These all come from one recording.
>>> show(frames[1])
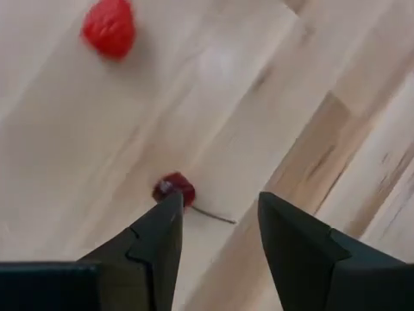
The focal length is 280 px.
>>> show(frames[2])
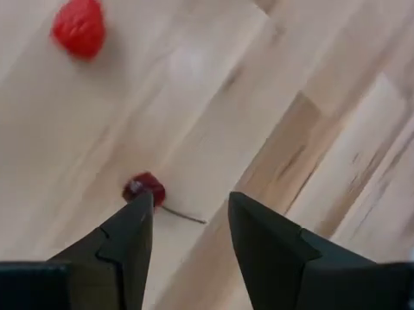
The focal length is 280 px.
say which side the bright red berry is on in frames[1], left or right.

left

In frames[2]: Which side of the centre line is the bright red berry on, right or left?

left

